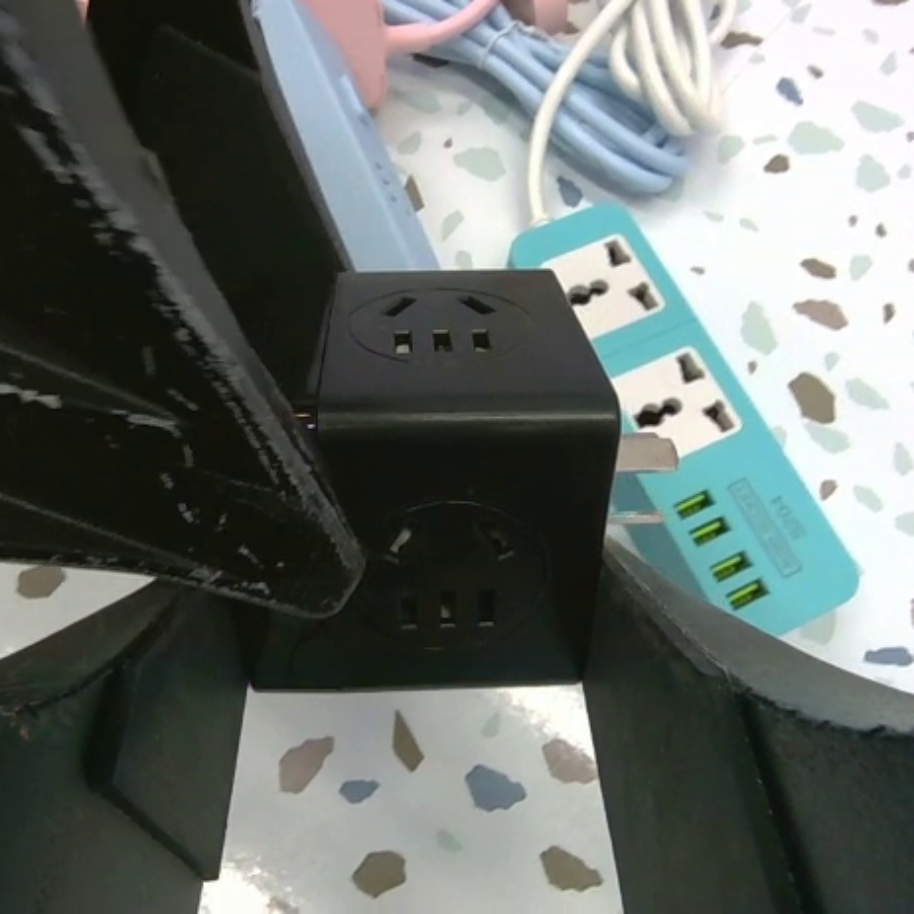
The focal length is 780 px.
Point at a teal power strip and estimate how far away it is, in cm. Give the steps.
Pixel: (745, 537)
Edges: (537, 227), (792, 628)
Span in the image = sqrt((792 - 537)^2 + (628 - 227)^2) = 475 px
Physical span ≈ 15.7 cm
Depth = focal length * physical span / span in the image = 780 * 15.7 / 475 = 25.8 cm
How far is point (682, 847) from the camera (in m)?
0.087
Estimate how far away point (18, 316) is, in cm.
7.8
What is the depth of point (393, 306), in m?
0.133
